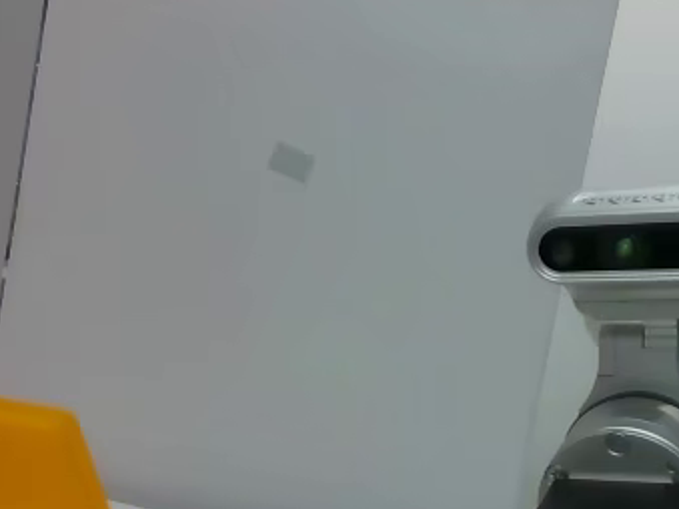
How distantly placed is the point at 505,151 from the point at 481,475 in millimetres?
228

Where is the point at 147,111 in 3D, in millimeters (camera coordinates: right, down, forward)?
(-138, -103, 883)

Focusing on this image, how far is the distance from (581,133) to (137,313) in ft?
1.115

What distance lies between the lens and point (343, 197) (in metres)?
0.865

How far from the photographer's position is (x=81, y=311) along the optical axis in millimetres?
894

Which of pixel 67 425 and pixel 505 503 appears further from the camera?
pixel 505 503

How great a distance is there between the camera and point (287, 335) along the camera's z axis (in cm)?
87.2

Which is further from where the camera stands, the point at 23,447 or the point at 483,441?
the point at 483,441

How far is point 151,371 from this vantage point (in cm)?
88.7

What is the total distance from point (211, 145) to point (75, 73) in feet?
0.369

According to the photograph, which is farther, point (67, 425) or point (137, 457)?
point (137, 457)

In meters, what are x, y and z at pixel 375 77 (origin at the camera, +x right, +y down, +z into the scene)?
(0.025, -0.123, 0.860)

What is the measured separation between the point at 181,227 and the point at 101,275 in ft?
0.230

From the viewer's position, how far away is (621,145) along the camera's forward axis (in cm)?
249.6

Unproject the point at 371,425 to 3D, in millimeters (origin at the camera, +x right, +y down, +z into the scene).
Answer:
(23, 123, 865)

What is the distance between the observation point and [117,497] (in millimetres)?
890

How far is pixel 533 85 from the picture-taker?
2.773 feet

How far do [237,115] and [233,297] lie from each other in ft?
0.426

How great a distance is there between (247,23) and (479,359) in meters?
0.288

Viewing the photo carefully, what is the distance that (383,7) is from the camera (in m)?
0.858

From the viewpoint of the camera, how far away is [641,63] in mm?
2485
